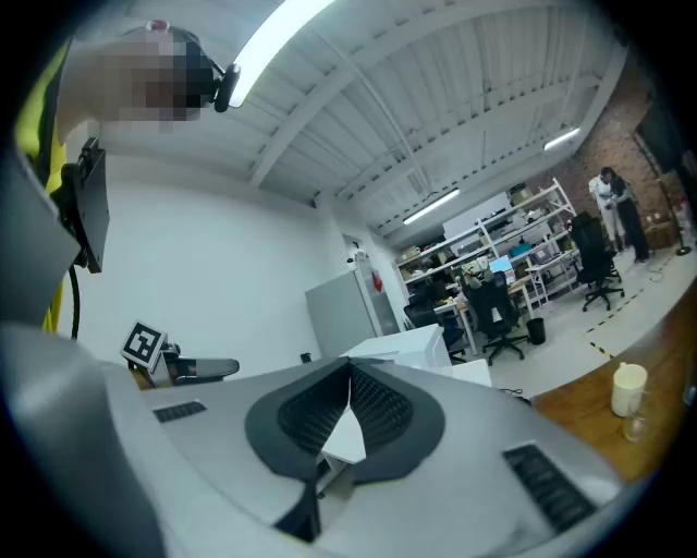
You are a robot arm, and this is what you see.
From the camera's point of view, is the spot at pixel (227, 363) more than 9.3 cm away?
Yes.
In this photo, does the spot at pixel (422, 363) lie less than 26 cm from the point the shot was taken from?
No.
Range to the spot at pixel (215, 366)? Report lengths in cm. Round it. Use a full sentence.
The spot at pixel (215, 366) appears at a camera distance of 19 cm.
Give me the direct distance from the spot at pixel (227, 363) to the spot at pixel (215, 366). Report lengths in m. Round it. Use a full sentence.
The distance from the spot at pixel (227, 363) to the spot at pixel (215, 366) is 0.02 m.
